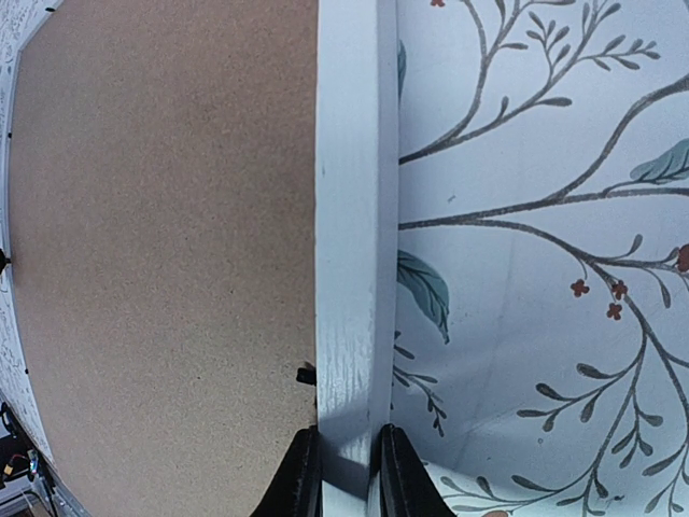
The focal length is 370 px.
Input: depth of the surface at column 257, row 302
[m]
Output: 0.105 m, roughly.
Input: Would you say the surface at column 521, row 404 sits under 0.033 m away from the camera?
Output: No.
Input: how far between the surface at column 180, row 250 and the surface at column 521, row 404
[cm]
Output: Approximately 11.4 cm.
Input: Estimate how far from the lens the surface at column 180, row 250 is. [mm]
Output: Roughly 117 mm from the viewpoint.
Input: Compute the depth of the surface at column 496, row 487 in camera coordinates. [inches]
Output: It's 3.3 in away.
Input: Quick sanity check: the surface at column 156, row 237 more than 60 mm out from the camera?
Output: Yes.
